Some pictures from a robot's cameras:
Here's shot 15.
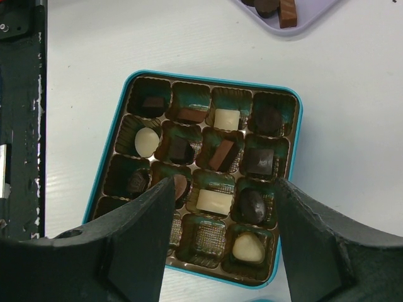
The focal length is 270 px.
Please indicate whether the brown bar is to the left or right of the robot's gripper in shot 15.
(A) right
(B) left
A
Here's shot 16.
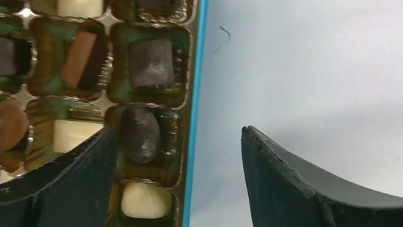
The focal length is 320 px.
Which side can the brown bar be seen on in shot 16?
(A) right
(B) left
B
